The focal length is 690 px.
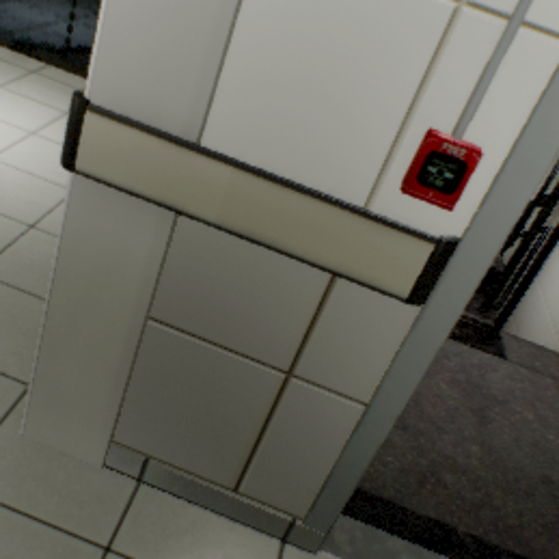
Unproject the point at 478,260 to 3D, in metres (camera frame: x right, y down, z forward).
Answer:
(0.45, -0.04, 1.67)

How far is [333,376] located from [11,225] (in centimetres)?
199

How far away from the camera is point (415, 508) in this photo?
2.55 metres

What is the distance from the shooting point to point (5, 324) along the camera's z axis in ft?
8.49

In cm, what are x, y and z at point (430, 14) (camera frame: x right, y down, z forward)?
(30, -53, 147)

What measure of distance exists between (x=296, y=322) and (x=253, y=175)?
43 cm

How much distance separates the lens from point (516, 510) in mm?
2737

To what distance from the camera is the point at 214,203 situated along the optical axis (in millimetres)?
1670

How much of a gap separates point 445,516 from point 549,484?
0.64 meters

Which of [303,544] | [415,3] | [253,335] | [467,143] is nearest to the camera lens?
[415,3]

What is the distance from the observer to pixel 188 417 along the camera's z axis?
2052 millimetres

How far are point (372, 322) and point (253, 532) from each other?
33.7 inches

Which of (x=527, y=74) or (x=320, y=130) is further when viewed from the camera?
(x=320, y=130)

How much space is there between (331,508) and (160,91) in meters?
1.31

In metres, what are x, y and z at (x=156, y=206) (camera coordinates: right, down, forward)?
(-0.32, -0.18, 1.72)

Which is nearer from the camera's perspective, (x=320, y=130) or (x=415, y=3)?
(x=415, y=3)

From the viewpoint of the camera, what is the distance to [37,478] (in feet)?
6.73

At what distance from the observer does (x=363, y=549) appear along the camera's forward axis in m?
2.29

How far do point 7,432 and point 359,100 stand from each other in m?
1.51

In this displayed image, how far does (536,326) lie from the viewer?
7129 millimetres

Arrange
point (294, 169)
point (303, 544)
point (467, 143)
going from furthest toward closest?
1. point (303, 544)
2. point (294, 169)
3. point (467, 143)

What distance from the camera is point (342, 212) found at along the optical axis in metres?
1.63

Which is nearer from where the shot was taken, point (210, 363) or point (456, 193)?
point (456, 193)
